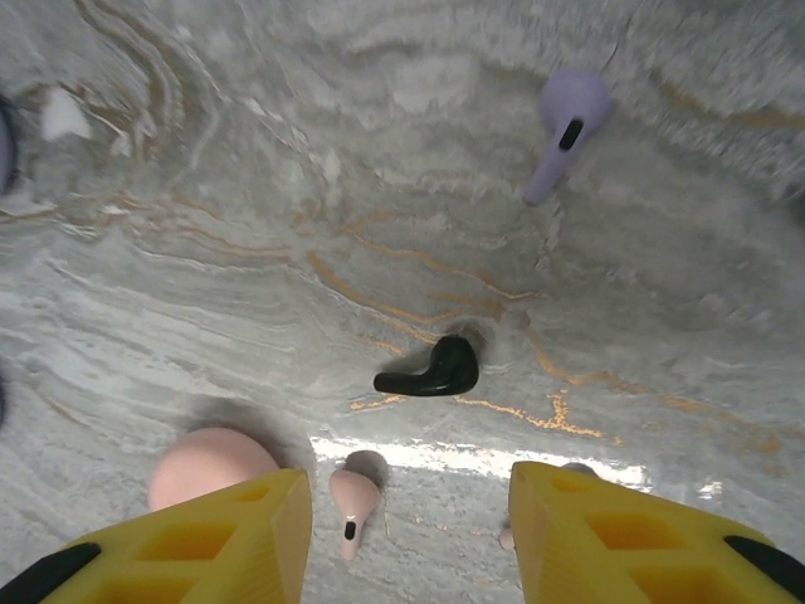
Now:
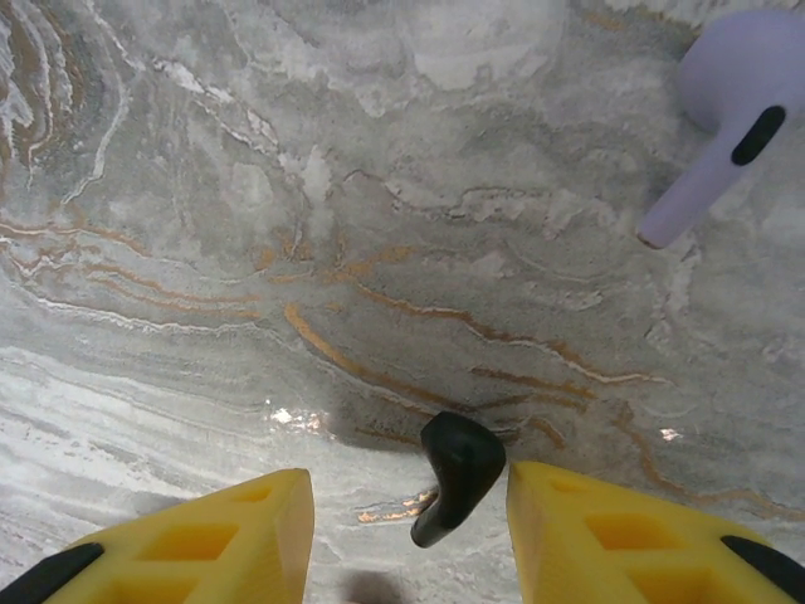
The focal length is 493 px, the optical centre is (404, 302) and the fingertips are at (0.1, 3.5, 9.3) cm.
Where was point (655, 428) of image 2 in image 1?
[544, 330]
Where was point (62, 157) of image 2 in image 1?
[171, 156]
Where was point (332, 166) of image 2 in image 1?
[342, 160]
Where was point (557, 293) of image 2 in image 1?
[479, 239]
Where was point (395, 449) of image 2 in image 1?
[377, 352]
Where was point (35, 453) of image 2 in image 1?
[125, 367]
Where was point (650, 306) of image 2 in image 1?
[536, 246]
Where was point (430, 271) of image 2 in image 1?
[401, 226]
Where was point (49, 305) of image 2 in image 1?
[150, 255]
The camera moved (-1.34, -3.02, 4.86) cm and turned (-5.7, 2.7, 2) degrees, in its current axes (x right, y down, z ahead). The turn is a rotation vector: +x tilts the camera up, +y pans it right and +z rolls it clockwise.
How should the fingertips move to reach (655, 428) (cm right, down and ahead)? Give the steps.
Match in image 1: (544, 330)
Lens distortion: small
Corrected for the turn = (544, 330) rotated by (5.7, -2.7, -2) degrees = (519, 276)
Disparity in y = 276 - 428 = -152 px
Pixels from centre = 276 - 302 = -26 px
Depth = (focal length · move down - pixels from centre · move ahead) / disparity = (493 · (-3.02) - (-26) · 4.86) / (-152) = (-1488.86 - (-126.36)) / (-152) = -1362.5 / (-152) = 9.0 cm
Right of the camera = (x - centre x) · depth / focal length = (655 - 404) · 9.0 / 493 = 4.6 cm
Down from the camera = (y - centre y) · depth / focal length = (428 - 302) · 9.0 / 493 = 2.3 cm
From the fingertips = (right, down, depth) - fingertips = (4.6, 2.3, 9.0) - (0.1, 3.5, 9.3) = (4.5, -1.2, -0.3) cm
Between the fingers? maybe
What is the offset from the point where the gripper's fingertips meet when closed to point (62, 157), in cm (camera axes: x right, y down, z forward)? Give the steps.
Match in image 1: (171, 156)
Lens distortion: small
Corrected for the turn = (171, 156) rotated by (5.7, -2.7, -2) degrees = (127, 106)
Disparity in x = 127 - 62 = 65 px
Pixels from centre = 127 - 404 = -277 px
Depth = (focal length · move right - pixels from centre · move ahead) / disparity = (493 · (-1.34) - (-277) · 4.86) / 65 = (-660.62 - (-1346.22)) / 65 = 685.6 / 65 = 10.5 cm
Right of the camera ≈ -7.4 cm
Down from the camera ≈ -3.2 cm
From the fingertips = (right, down, depth) - fingertips = (-7.4, -3.2, 10.5) - (0.1, 3.5, 9.3) = (-7.5, -6.7, 1.2) cm
Between the fingers? no
